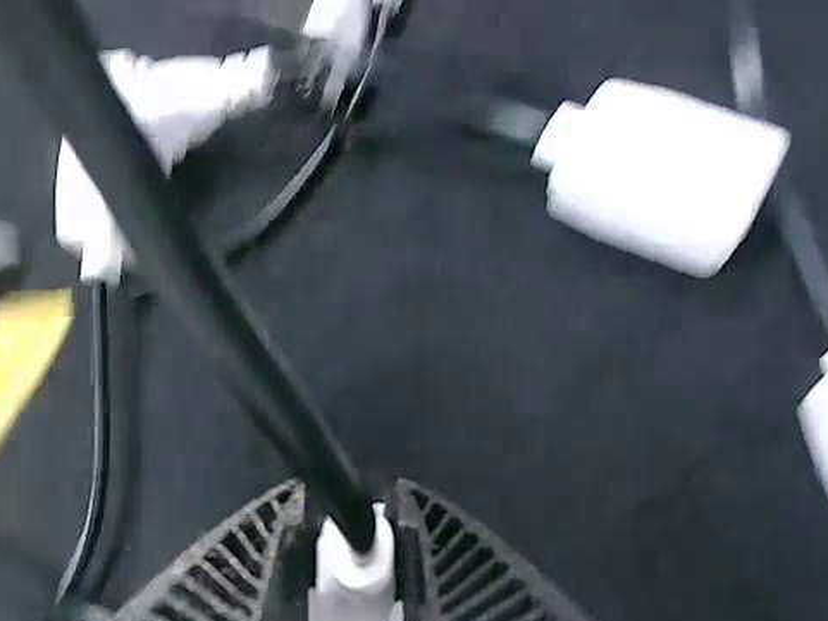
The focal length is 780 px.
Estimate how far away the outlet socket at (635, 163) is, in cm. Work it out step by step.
True size ≈ 5.7 cm
Endpoints: (545, 129), (757, 210)
Size in pixels = √((757 - 545)² + (210 - 129)²) = 227 px
Depth = focal length × true size / size in pixels = 780 × 5.7 / 227 = 19.6 cm
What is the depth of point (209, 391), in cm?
22.8
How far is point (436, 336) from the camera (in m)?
0.216
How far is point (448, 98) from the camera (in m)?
0.234
